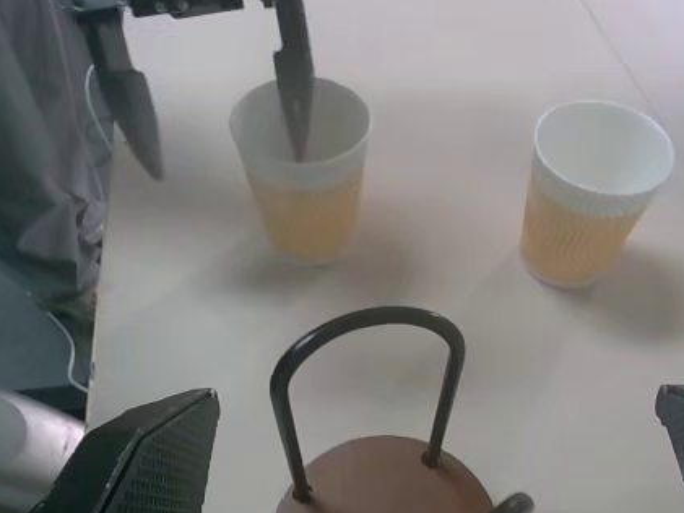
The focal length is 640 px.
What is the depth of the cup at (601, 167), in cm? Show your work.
True span ≈ 9.9 cm
Endpoints: (587, 283), (609, 103)
Span in pixels = √((609 - 587)² + (283 - 103)²) = 181 px
Distance from the camera = focal length × true span / span in pixels = 640 × 9.9 / 181 = 35.0 cm
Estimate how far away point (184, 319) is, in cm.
35.9
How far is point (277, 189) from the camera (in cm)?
33.4
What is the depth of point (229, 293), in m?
0.370
